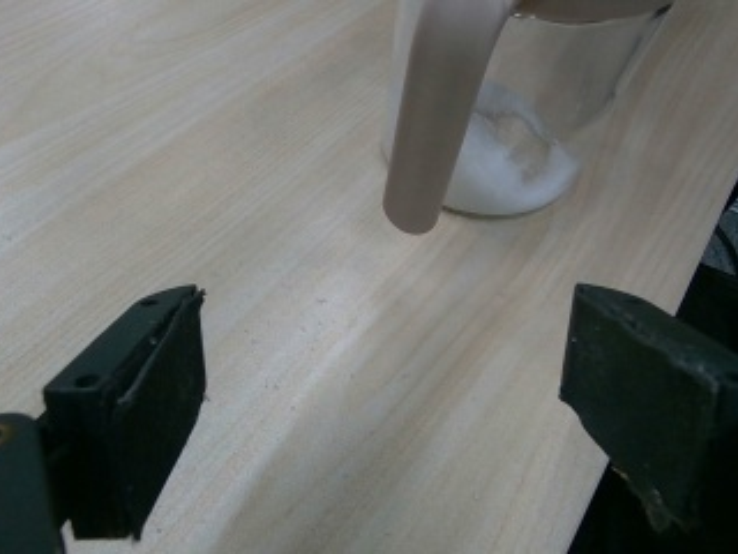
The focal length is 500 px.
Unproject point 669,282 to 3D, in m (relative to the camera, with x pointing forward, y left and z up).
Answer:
(0.179, -0.105, -0.002)

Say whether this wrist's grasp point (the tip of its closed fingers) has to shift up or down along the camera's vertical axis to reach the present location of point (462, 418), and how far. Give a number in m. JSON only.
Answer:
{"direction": "down", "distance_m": 0.033}

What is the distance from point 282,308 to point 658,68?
0.760ft

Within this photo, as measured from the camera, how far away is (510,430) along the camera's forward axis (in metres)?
0.143

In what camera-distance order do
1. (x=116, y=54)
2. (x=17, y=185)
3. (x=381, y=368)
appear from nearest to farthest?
(x=381, y=368)
(x=17, y=185)
(x=116, y=54)

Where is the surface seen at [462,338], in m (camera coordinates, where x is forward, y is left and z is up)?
(0.159, -0.029, -0.019)

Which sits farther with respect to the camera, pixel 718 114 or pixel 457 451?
pixel 718 114

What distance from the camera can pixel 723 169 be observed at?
0.217 m

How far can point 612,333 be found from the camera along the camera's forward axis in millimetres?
86

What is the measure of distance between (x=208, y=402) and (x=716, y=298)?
407 mm

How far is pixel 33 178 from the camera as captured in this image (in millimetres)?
181

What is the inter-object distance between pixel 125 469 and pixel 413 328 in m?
0.106

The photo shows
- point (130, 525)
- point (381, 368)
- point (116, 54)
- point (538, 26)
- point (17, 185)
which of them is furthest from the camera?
point (116, 54)

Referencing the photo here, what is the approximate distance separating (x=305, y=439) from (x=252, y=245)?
2.76 inches

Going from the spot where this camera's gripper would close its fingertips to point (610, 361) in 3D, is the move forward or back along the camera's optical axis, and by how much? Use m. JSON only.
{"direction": "back", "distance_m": 0.027}

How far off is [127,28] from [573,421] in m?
0.260

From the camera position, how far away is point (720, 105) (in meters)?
0.245

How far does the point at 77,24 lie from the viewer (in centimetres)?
24.0

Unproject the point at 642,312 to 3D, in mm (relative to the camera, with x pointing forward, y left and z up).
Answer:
(86, -46, -6)

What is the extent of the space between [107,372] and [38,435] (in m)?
0.010

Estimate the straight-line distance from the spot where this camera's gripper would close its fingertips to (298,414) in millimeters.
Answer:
48

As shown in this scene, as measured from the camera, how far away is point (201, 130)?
0.204m

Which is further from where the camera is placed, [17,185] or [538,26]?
[17,185]

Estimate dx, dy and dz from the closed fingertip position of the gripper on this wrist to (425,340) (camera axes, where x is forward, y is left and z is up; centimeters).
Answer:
(4.4, -1.3, -1.2)

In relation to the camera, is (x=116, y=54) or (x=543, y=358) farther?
(x=116, y=54)

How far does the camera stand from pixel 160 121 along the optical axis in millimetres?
205

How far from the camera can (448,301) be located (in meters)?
0.167
